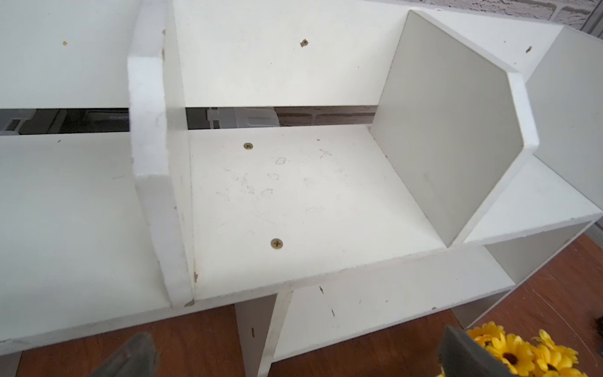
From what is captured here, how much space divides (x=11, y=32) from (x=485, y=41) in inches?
14.10

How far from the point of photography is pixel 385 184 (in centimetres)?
25.1

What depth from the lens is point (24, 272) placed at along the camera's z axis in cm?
15.5

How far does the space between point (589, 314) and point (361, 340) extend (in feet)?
1.331

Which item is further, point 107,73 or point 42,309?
point 107,73

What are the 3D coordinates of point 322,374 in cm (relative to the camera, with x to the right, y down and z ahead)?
(2.6, 21.1, 37.8)

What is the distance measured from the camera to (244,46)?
20.6 cm

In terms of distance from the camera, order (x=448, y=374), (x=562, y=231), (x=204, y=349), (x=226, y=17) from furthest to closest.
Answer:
(x=204, y=349), (x=562, y=231), (x=226, y=17), (x=448, y=374)

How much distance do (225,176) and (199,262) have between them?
0.069 metres

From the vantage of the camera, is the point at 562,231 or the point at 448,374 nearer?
the point at 448,374

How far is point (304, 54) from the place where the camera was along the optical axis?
0.223m

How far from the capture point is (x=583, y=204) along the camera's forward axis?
11.22 inches

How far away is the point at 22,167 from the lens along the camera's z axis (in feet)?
0.646

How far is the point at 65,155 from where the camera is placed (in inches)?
8.26

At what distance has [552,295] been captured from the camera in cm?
51.4

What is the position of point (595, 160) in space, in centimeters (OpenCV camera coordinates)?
(28.3, -2.7, 28.3)

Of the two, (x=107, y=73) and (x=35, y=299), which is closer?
(x=35, y=299)

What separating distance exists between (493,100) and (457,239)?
0.092m

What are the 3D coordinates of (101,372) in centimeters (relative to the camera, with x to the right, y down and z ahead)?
(-4.9, 4.2, 7.6)

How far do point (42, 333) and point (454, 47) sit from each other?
0.269 meters

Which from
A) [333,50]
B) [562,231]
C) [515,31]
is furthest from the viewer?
[562,231]

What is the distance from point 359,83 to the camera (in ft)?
0.841

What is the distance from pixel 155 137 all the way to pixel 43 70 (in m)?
0.152
